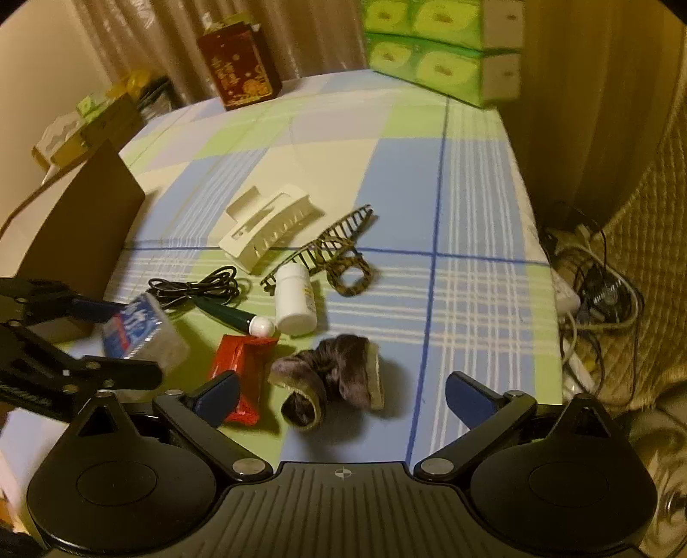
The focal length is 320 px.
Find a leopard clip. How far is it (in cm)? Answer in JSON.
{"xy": [338, 253], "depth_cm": 25.0}
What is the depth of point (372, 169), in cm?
31.1
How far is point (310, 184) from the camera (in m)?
0.317
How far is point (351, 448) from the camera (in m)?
0.174
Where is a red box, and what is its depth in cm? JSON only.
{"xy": [238, 64], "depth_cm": 42.3}
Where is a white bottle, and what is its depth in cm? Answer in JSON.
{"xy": [294, 298], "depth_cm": 21.3}
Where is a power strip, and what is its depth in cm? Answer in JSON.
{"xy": [566, 295], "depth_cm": 45.7}
